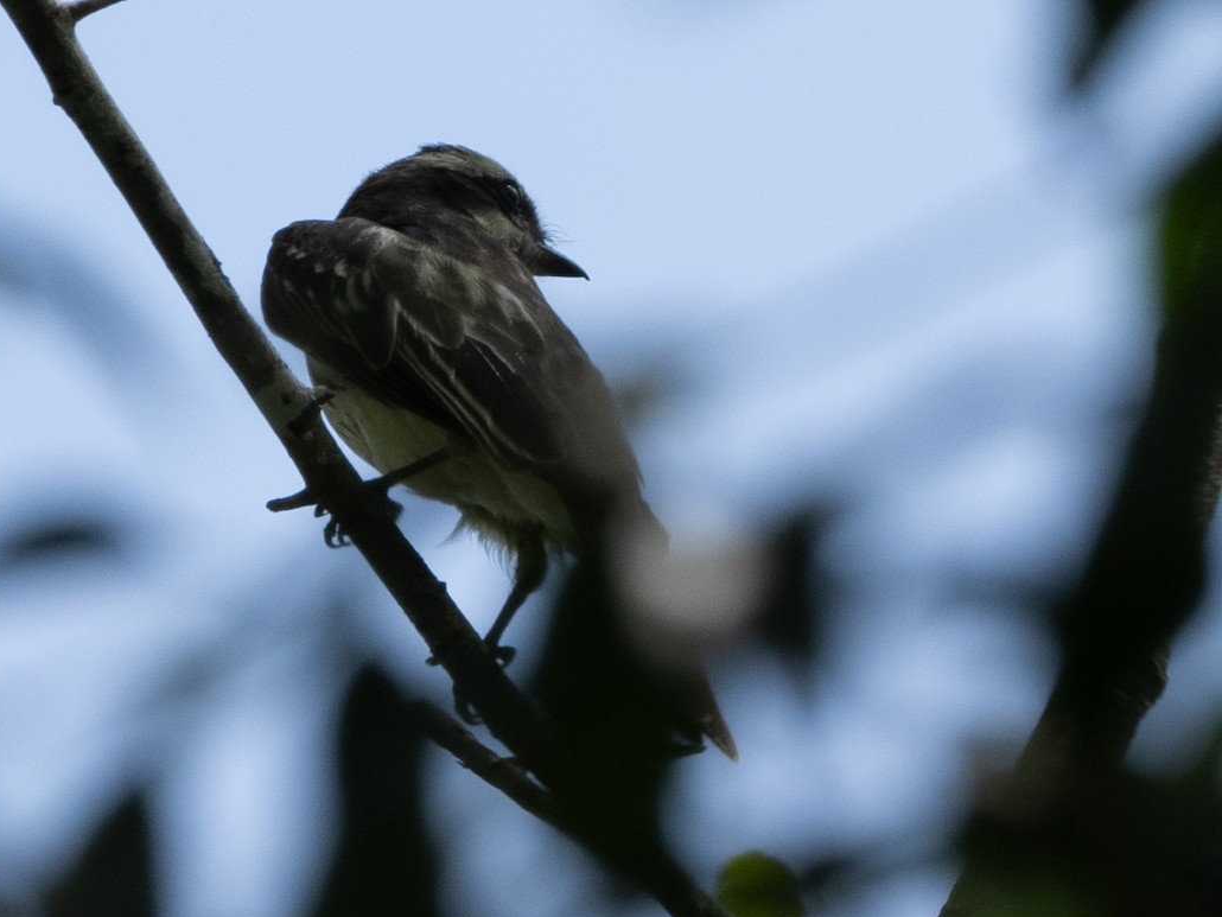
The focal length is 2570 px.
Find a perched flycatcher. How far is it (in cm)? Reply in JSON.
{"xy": [459, 358], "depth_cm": 51.9}
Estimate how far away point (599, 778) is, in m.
0.27
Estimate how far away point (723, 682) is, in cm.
27.2
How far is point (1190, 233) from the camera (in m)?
0.27
